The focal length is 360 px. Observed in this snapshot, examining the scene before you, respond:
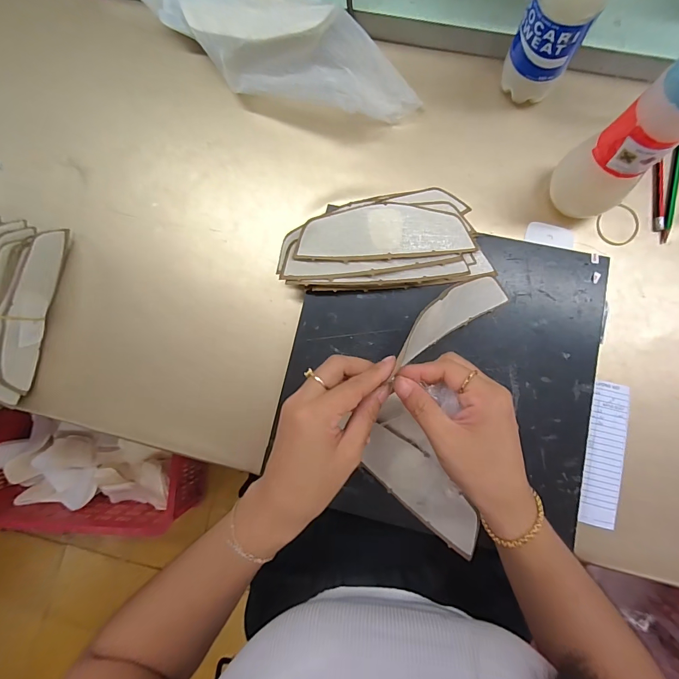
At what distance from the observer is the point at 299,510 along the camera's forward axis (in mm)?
261

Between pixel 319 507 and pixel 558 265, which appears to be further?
pixel 558 265

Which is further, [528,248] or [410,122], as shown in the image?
[410,122]

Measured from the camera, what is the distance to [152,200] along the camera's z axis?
43.1cm

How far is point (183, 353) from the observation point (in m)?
0.417

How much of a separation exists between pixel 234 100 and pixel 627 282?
1.648ft

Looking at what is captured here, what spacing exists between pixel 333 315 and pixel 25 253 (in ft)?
1.080

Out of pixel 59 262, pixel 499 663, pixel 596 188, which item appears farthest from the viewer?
pixel 59 262

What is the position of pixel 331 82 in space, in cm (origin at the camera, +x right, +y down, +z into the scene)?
(-0.8, -30.3, 39.9)

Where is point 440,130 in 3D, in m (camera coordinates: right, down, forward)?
(0.120, -0.247, 0.397)

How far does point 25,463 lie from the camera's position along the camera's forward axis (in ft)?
3.715

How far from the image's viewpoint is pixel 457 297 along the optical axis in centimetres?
32.8

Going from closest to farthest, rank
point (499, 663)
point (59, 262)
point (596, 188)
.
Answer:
point (499, 663)
point (596, 188)
point (59, 262)

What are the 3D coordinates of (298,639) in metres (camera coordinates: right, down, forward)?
(-0.024, 0.190, 0.251)

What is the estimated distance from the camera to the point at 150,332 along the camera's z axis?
1.400 ft

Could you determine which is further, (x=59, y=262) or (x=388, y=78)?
(x=59, y=262)

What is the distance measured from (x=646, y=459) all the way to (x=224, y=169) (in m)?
0.561

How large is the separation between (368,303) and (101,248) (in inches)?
12.71

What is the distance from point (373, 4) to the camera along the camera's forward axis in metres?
0.385

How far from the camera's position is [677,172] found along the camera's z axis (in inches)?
14.06

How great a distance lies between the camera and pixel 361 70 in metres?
0.387

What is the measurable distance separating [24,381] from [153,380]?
13.8cm

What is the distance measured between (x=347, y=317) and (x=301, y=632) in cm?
24.8
